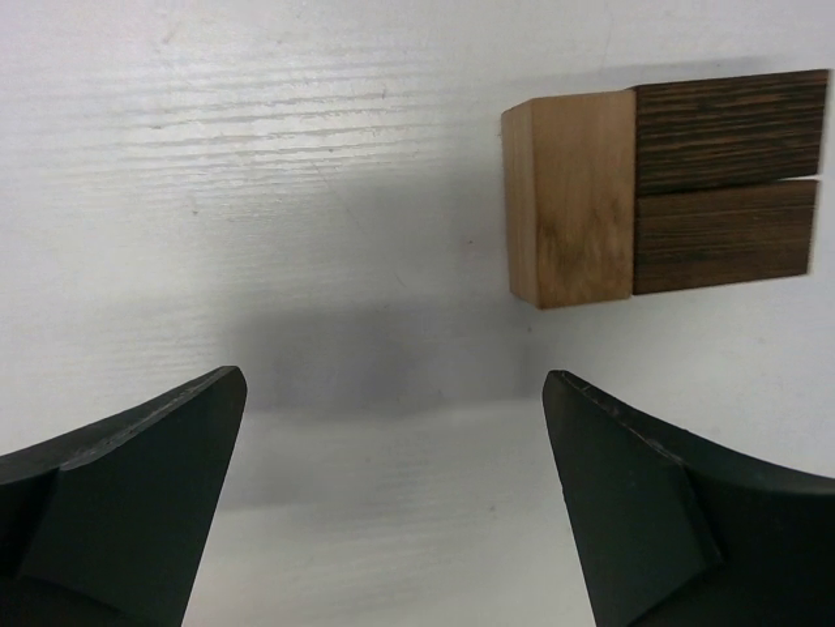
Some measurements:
Judging by the camera image, is 'the gripper is not to the left of the brown wooden block @ (x=737, y=234)' true or false? Answer: False.
Which direction, right or left, would you tug the brown wooden block @ (x=737, y=234) to get it farther from the middle of the image? Answer: Right.
